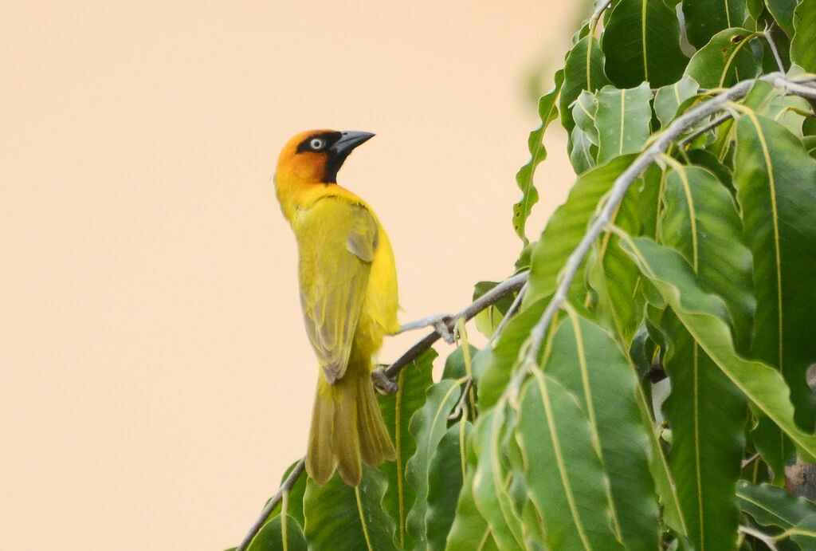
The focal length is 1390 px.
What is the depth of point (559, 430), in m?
0.312
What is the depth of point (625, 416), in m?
0.321
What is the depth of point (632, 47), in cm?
49.0
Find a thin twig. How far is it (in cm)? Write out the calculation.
Pixel: (466, 314)
Edge pixels: (378, 389), (528, 272)
Apparent span = √((528 - 378)² + (389 - 272)²) = 190 px
Real span ≈ 6.1 cm
Depth = focal length · real span / apparent span = 1390 · 6.1 / 190 = 44.6 cm
